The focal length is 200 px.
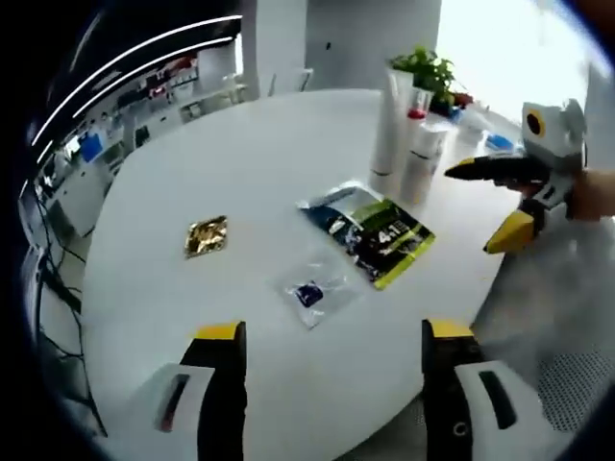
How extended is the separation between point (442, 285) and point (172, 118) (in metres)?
2.475

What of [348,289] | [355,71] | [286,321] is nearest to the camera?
[286,321]

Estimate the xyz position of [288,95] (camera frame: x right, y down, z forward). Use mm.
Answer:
(-215, -773, 912)

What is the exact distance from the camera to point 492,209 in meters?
0.308

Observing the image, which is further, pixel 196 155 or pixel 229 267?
pixel 196 155

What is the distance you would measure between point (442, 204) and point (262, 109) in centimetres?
78.2

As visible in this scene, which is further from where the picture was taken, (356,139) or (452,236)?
(356,139)

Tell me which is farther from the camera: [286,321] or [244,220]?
[244,220]

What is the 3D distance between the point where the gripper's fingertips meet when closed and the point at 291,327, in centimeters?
7.2

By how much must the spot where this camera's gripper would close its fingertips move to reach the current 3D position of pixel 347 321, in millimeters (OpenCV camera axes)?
(21, 31, 59)

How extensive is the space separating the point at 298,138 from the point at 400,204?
30.6 cm

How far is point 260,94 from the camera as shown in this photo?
2062 millimetres

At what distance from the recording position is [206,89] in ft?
6.193

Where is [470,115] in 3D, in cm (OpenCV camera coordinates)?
(54.1, -45.6, 52.7)

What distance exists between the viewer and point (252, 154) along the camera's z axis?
0.401 m

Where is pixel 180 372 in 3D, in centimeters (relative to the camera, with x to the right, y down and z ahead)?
(-5.8, 5.4, 5.0)

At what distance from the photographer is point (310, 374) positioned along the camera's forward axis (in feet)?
0.486

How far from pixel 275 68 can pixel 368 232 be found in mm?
2824

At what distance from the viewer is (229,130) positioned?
0.533 m

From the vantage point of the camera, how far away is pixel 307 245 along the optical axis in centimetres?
24.2

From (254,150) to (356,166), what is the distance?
0.239 m

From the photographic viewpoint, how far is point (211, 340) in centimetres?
7.8

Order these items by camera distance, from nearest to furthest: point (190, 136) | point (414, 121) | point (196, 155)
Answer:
point (414, 121) → point (196, 155) → point (190, 136)

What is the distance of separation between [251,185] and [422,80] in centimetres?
89.9

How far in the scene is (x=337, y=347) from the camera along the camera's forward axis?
166mm

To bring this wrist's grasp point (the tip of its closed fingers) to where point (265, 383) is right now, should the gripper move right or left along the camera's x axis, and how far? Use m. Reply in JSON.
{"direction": "left", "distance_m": 0.052}

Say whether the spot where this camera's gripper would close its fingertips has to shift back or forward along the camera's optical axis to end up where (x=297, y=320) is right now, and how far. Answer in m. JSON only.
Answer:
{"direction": "forward", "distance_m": 0.058}
